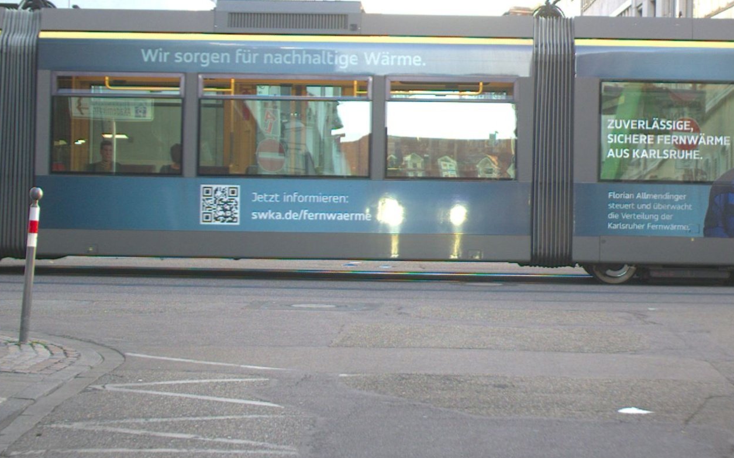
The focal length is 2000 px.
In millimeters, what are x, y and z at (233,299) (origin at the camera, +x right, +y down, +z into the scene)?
(-1464, 772, 22147)

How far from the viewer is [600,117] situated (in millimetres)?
24448

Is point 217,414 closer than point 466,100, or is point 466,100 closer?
point 217,414

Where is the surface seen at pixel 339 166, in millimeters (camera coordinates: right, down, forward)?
(-332, -754, 24477)

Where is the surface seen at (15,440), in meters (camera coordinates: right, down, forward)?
(-1.92, 1.15, 11.08)

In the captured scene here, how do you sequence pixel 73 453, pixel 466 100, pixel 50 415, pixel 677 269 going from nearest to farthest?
pixel 73 453 → pixel 50 415 → pixel 677 269 → pixel 466 100

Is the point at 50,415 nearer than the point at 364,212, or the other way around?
the point at 50,415

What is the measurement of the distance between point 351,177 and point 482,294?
2270 millimetres

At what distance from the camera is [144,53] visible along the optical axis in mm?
24614

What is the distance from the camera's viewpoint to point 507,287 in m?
24.6

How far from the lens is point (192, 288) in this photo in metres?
23.9

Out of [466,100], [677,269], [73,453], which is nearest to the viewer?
[73,453]

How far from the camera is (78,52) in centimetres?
2467

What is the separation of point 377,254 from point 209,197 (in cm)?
216

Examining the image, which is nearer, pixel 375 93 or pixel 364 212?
pixel 364 212

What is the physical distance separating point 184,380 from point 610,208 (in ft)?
37.0

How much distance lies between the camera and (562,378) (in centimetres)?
1446

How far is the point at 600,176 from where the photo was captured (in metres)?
24.4

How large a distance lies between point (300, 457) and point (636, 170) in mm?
14491

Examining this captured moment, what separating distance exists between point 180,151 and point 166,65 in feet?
3.48

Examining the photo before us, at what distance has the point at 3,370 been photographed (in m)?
14.0

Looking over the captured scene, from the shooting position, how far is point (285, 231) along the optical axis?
967 inches

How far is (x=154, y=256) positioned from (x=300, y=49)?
3.08 m
